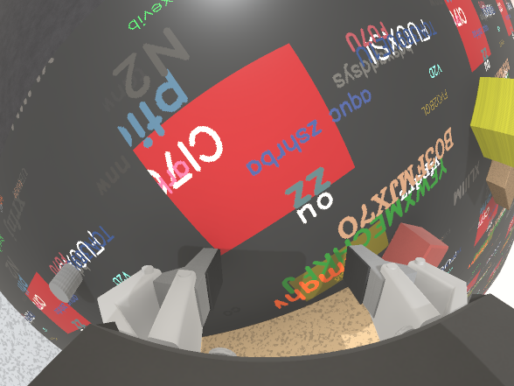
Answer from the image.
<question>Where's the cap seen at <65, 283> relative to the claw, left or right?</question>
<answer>left</answer>
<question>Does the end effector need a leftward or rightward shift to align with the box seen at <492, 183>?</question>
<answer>right</answer>
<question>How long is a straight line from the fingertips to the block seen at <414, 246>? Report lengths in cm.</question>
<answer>about 8.1 cm</answer>
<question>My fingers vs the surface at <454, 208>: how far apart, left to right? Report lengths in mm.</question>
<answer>right by 162 mm</answer>
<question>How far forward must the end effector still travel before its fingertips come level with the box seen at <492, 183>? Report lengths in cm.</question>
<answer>about 3.2 cm</answer>
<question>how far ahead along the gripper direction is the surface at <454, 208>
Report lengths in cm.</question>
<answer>about 3.6 cm</answer>
